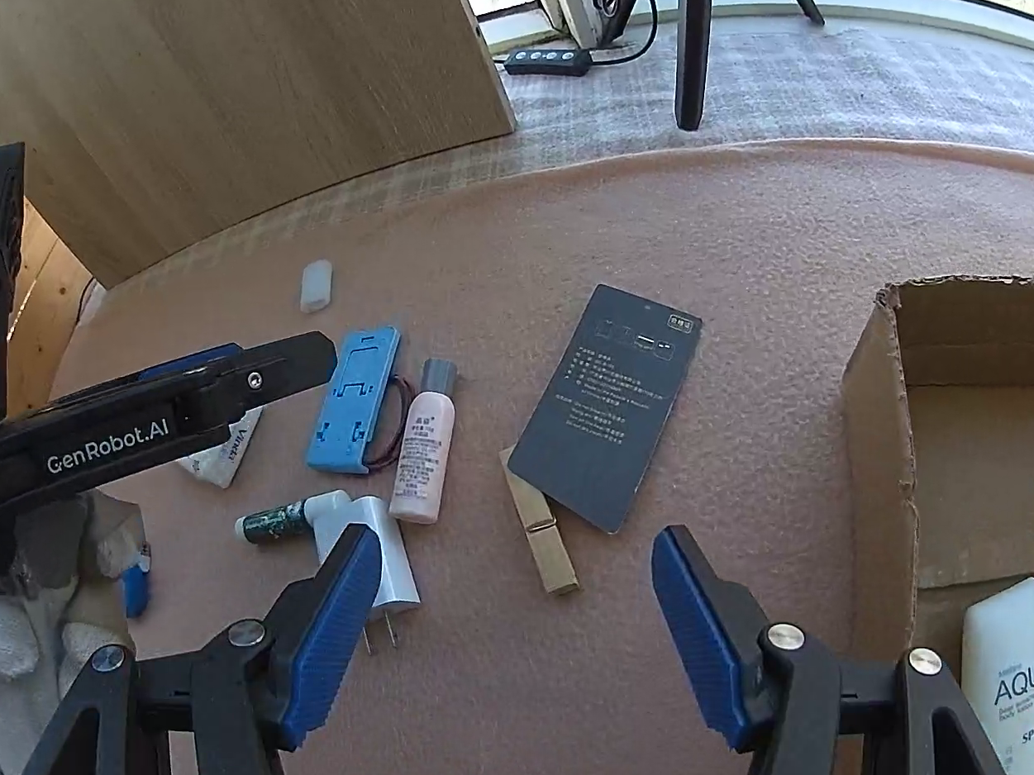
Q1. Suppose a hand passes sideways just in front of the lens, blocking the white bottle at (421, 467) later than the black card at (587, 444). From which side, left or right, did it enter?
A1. Right

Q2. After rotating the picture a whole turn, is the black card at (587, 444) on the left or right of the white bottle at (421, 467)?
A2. Right

